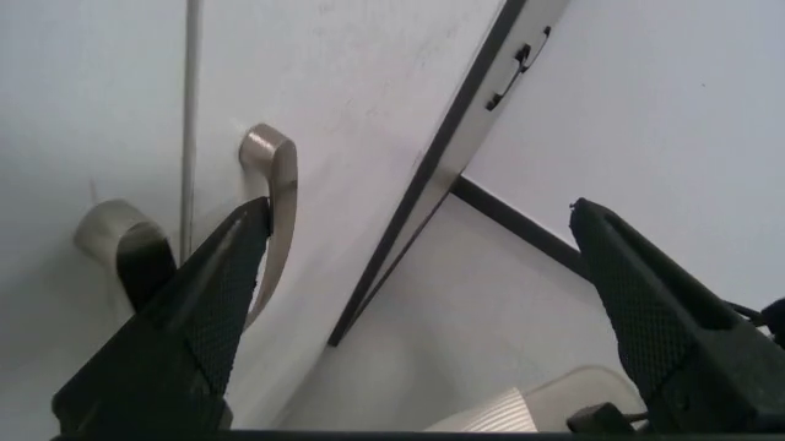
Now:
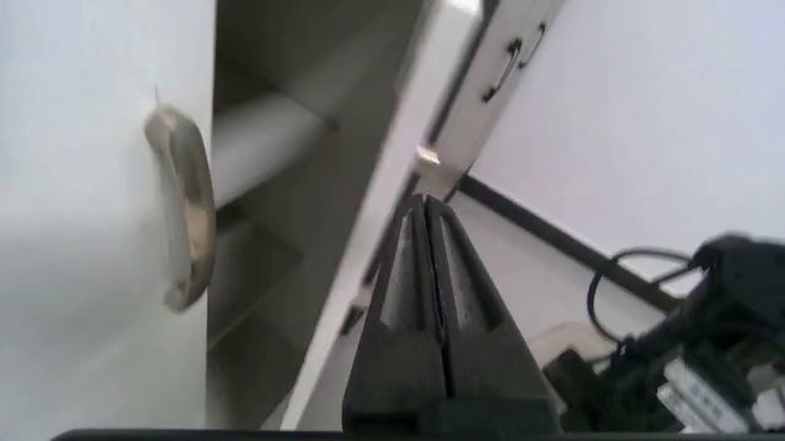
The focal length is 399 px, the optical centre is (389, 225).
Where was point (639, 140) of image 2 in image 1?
[644, 147]
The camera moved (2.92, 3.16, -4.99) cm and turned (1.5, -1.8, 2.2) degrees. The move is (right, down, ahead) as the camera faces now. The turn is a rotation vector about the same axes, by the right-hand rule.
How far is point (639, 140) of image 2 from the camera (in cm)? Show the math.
Same point in image 1: (644, 147)
Lens distortion: small
With the camera's turn undone = (644, 147) rotated by (-1.5, 1.8, -2.2) degrees = (658, 146)
Shift in x = 658 - 639 = 19 px
Pixels from centre = 658 - 389 = 269 px
Depth = (focal length * move right - pixels from centre * move ahead) / shift = (399 * 2.92 - 269 * (-4.99)) / 19 = (1165.08 - (-1342.31)) / 19 = 2507.39 / 19 = 132.0 cm
